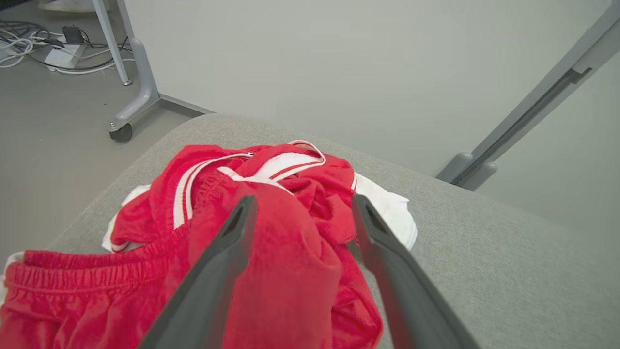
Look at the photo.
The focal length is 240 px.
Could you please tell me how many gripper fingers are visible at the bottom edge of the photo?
There are two gripper fingers visible.
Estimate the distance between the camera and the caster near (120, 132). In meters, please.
Around 0.690 m.
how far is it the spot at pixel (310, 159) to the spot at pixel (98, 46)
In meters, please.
Straight line: 1.339 m.
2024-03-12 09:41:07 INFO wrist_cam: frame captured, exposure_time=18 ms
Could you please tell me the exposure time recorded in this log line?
18 ms
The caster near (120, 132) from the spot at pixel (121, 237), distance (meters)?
Roughly 0.699 m in a straight line.
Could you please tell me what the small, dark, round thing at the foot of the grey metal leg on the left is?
It is a caster wheel.
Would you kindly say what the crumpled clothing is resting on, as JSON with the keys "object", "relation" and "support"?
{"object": "red and white clothing", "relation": "on", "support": "grey surface"}
